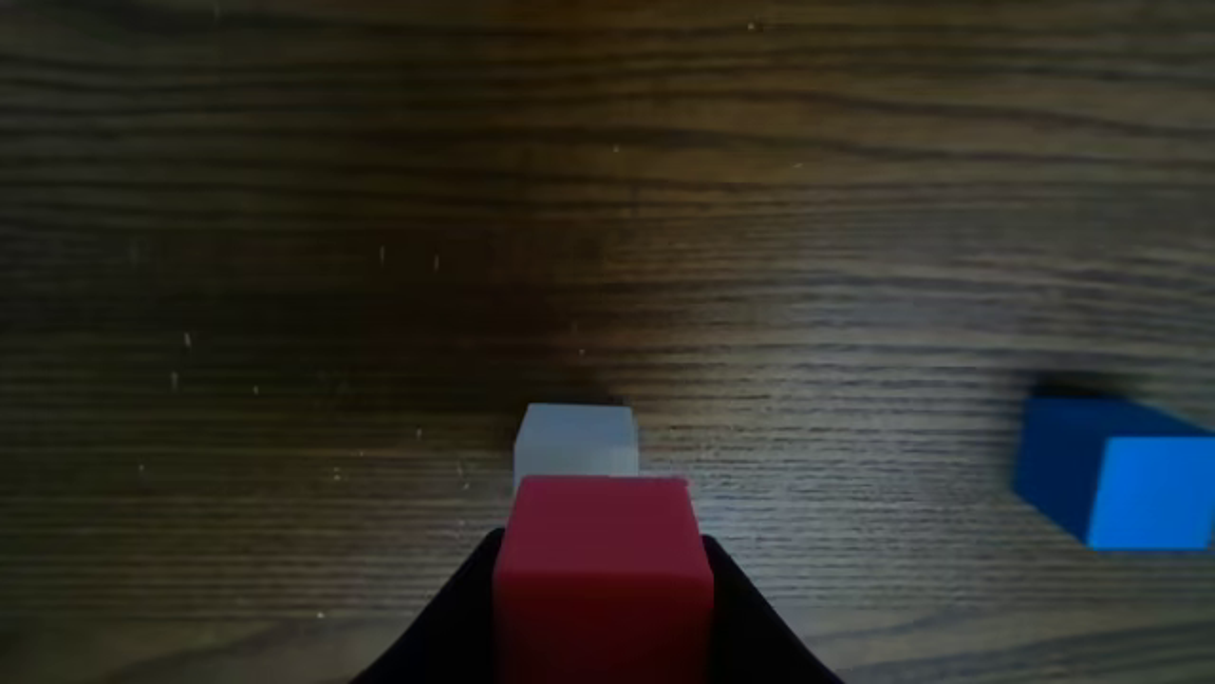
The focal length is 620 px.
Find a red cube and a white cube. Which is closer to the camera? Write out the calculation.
Red cube: pixel (604, 569), depth ≈ 7.4 cm
White cube: pixel (574, 443), depth ≈ 13.0 cm
Depths: 7.4 < 13.0
Answer: red cube
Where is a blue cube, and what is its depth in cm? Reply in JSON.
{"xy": [1117, 474], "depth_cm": 12.9}
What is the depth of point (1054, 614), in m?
0.17
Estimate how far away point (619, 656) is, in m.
0.07
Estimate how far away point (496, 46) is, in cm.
13.7
